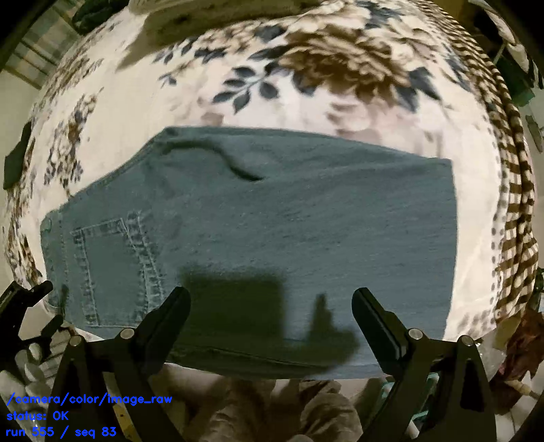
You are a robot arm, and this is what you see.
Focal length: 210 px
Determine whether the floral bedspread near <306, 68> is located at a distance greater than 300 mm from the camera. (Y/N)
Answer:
N.
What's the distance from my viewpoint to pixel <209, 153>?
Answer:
Roughly 182 mm.
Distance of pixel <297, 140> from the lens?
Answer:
Roughly 184 mm.
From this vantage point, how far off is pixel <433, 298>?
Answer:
Roughly 173 mm.
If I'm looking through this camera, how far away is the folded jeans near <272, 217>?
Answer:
Roughly 184 mm.
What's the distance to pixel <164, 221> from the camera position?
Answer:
Roughly 175 mm.
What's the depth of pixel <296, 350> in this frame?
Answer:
Roughly 188 mm.
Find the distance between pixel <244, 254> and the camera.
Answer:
Roughly 188 mm.
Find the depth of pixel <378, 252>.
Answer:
Roughly 180 mm.
